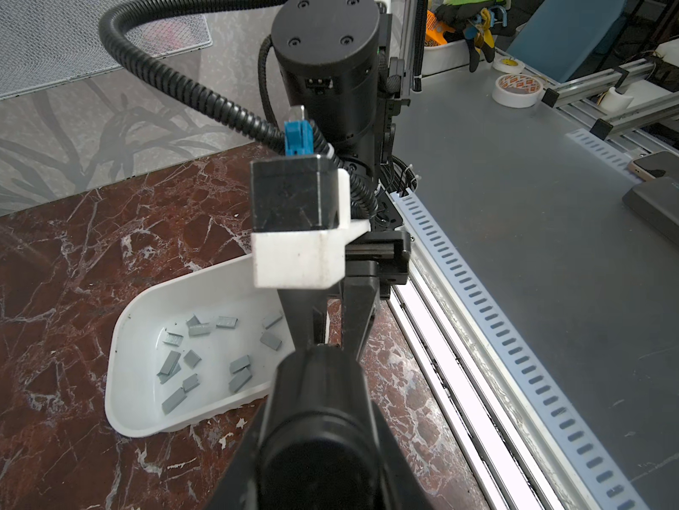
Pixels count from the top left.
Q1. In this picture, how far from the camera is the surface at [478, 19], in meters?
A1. 0.676 m

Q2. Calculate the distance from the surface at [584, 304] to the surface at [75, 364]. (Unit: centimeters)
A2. 68.2 cm

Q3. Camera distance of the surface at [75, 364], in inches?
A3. 14.5 in

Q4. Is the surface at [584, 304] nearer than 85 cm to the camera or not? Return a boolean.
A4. true

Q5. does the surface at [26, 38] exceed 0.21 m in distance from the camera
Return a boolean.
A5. true

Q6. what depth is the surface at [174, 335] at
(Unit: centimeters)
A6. 38.3 cm

